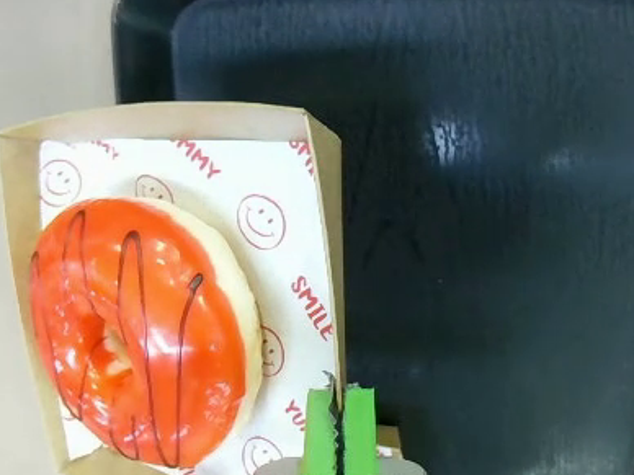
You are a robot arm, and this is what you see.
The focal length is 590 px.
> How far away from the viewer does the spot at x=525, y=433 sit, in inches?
11.3
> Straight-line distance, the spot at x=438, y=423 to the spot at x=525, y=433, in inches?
1.8
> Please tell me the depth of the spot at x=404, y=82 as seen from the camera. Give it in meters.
0.254
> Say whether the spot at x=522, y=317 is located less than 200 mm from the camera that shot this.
no
